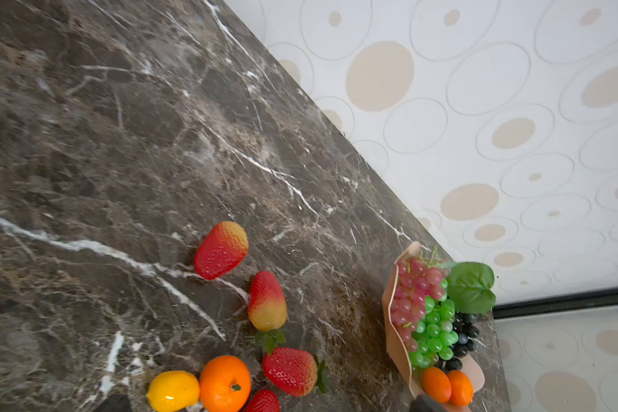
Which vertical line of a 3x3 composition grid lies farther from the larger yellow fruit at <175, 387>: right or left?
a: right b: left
a
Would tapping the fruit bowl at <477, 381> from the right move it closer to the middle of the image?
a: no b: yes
b
